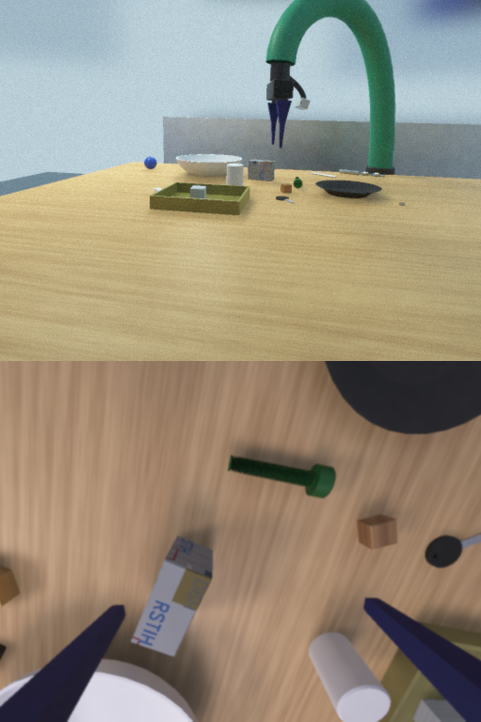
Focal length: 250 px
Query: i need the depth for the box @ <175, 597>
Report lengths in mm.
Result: 153 mm
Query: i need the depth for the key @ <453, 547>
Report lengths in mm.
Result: 219 mm
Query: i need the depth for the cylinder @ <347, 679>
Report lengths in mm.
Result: 189 mm
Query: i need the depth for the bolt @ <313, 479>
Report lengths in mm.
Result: 176 mm
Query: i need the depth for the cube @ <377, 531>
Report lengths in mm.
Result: 190 mm
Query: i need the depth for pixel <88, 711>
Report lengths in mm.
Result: 236 mm
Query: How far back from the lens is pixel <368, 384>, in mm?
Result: 167 mm
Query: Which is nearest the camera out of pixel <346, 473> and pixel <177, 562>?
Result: pixel <177, 562>
